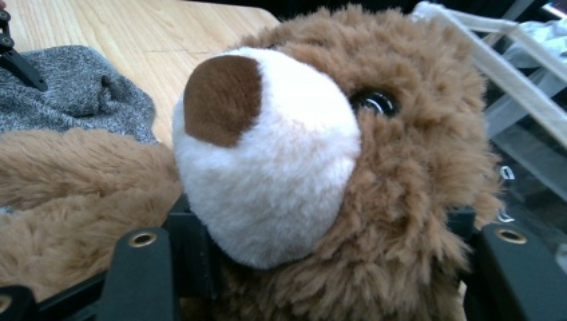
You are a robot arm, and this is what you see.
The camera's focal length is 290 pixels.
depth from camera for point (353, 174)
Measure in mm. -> 69 mm.
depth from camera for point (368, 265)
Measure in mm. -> 65 mm.
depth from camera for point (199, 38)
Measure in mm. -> 447 mm.
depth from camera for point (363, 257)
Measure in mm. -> 67 mm.
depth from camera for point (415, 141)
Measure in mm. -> 71 mm.
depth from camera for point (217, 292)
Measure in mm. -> 74 mm.
